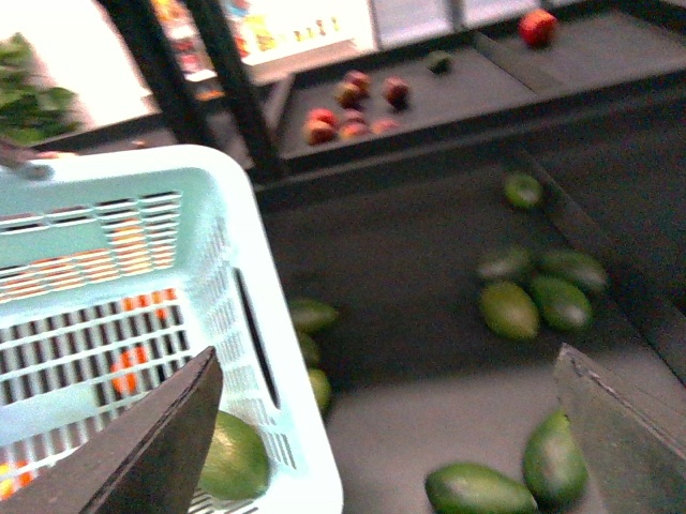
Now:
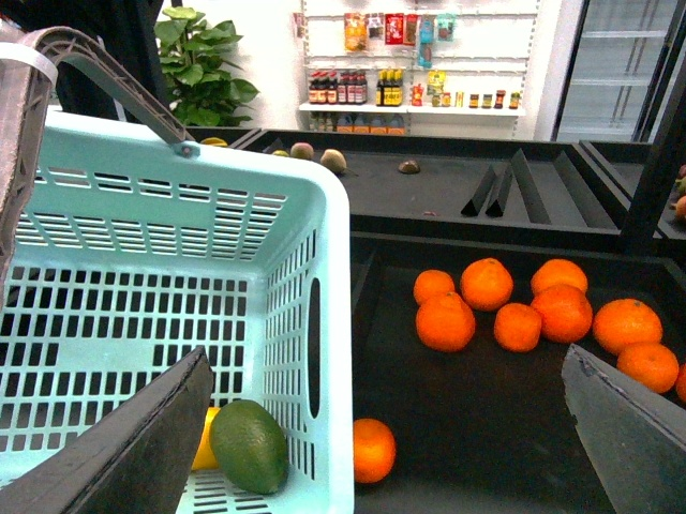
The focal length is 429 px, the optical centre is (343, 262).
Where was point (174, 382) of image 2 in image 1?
on the gripper
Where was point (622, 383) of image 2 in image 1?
on the gripper
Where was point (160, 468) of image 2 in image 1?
on the gripper
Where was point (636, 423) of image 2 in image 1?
on the gripper
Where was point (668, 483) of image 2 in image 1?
on the gripper
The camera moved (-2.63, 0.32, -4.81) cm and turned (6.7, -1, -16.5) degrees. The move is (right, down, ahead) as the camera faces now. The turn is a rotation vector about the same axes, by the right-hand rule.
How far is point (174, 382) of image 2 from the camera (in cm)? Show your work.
In image 1: it moves with the camera, so can't triangulate
Depth ≈ 8.3 cm
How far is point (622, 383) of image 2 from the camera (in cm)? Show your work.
In image 1: it moves with the camera, so can't triangulate
Depth ≈ 8.3 cm
